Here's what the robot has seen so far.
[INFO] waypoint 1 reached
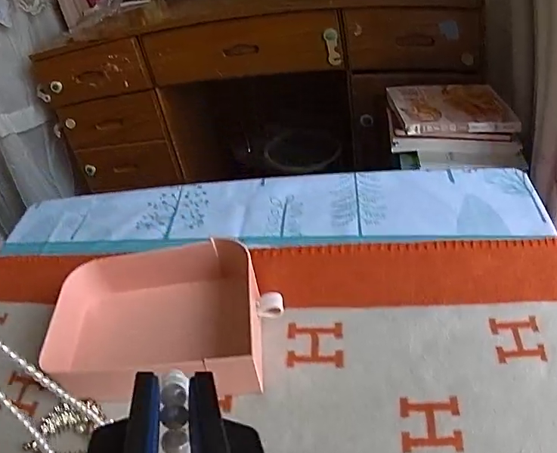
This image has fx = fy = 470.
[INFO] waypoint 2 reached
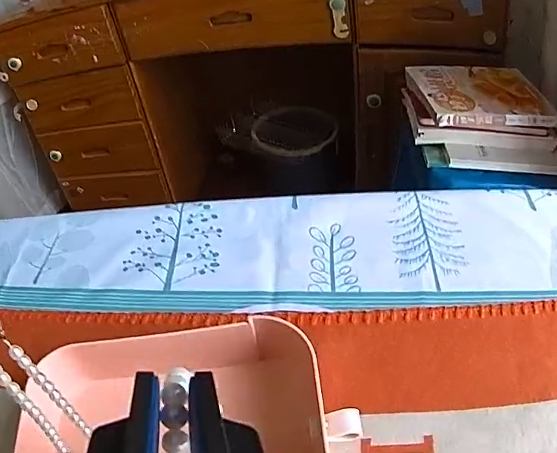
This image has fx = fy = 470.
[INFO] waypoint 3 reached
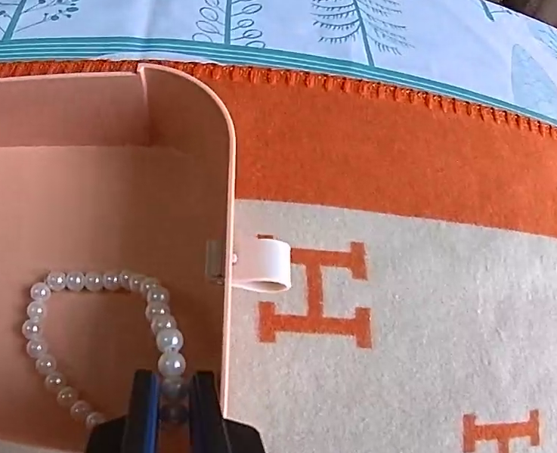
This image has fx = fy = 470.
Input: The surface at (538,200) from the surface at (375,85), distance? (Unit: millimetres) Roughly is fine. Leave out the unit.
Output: 108
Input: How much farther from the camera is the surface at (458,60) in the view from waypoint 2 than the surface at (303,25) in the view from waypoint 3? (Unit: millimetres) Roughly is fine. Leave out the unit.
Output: 639
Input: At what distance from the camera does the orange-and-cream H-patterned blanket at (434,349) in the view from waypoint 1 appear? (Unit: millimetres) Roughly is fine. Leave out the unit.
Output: 344
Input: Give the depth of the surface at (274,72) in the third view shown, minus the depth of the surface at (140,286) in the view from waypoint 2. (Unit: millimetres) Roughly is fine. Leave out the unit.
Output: -127
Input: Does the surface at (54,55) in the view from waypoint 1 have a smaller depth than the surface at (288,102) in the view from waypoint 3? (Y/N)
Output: N
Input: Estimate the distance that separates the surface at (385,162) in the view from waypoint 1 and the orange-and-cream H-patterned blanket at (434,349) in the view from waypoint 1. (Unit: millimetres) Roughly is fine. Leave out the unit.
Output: 899
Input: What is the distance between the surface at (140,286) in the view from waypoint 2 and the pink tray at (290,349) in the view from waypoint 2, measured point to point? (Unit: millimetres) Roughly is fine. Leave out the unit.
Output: 147
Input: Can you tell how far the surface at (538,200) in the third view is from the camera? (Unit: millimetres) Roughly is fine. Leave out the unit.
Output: 225
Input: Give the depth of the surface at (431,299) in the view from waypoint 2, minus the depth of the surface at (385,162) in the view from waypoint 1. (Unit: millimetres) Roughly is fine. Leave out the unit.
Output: -869
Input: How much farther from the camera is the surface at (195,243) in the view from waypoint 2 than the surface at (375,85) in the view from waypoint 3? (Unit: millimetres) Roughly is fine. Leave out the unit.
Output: 148
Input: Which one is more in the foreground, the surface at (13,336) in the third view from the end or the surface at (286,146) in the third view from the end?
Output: surface at (13,336) in the third view from the end
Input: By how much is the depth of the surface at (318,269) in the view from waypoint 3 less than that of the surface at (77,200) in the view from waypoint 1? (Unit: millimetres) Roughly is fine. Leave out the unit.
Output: 395
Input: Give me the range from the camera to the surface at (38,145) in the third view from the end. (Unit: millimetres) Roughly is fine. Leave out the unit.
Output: 1284
